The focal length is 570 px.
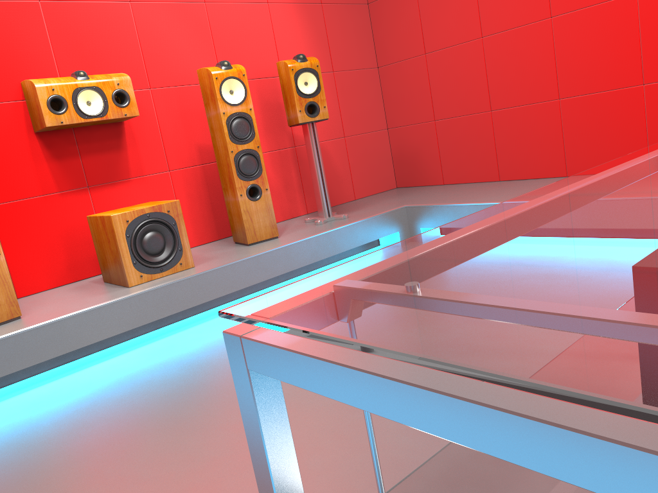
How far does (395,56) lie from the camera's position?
450 centimetres

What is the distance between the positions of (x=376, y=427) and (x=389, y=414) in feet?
4.38

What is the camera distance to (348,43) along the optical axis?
4.45 metres

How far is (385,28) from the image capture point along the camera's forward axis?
14.8 ft

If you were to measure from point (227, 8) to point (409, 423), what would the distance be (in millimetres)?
3908

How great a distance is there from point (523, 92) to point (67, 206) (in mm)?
2925

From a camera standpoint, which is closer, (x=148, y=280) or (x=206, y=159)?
(x=148, y=280)

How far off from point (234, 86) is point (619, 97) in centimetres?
225

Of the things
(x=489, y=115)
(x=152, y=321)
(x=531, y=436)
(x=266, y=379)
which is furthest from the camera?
(x=489, y=115)

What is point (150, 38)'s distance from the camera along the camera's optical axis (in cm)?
341

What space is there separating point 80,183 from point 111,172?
19 cm

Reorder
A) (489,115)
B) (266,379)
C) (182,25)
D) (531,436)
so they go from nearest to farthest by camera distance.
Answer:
(531,436), (266,379), (182,25), (489,115)

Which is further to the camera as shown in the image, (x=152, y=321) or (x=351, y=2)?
(x=351, y=2)

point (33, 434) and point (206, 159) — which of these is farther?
point (206, 159)

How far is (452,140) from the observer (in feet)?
14.1

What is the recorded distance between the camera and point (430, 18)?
13.7 ft

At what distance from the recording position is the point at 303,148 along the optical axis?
13.8 feet

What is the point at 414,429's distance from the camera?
1510 millimetres

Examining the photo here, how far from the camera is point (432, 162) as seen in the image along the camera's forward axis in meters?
4.51

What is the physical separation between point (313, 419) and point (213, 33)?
2.85 m

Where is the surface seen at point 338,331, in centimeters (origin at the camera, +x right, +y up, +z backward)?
(1, -5, -32)

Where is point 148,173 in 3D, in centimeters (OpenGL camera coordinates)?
(-109, 44, -343)

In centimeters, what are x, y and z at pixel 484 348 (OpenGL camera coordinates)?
(7, -5, -26)
